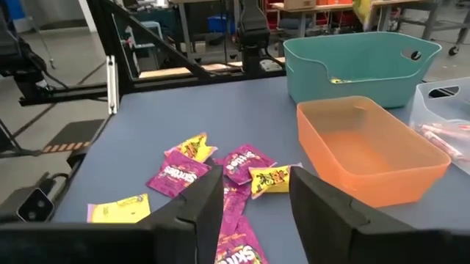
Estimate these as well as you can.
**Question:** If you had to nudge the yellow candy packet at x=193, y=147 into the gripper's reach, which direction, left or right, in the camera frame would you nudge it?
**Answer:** right

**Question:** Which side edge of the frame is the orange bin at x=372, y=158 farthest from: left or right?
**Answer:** left

